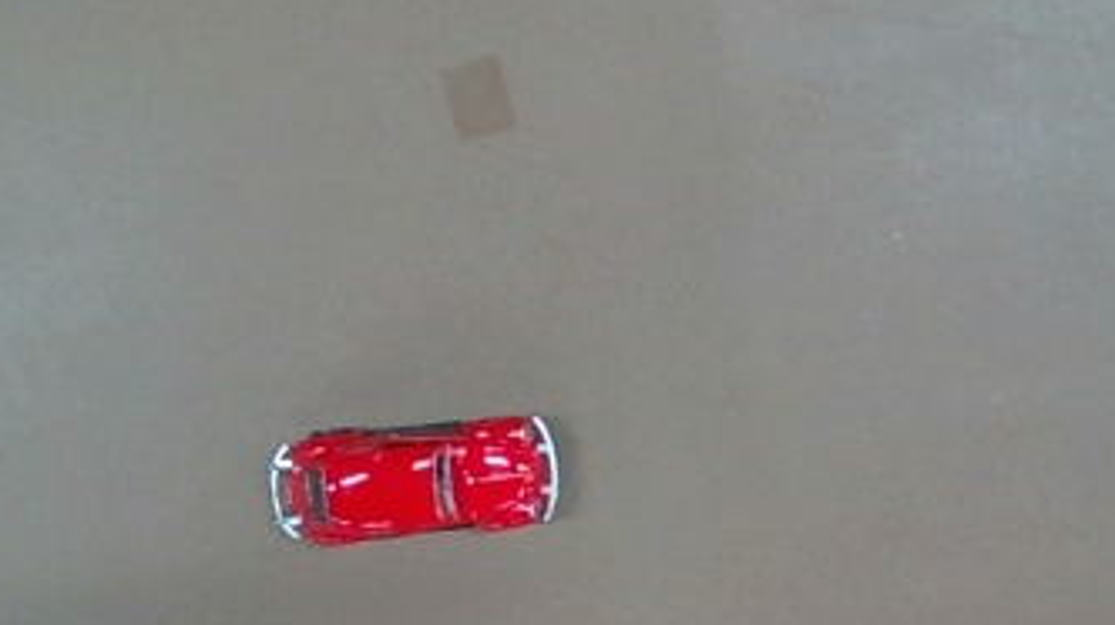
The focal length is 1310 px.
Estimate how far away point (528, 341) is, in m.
0.54
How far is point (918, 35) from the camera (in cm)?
51.7
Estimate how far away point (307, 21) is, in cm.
52.2
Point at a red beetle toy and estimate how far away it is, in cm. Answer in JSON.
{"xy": [414, 475], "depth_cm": 52.1}
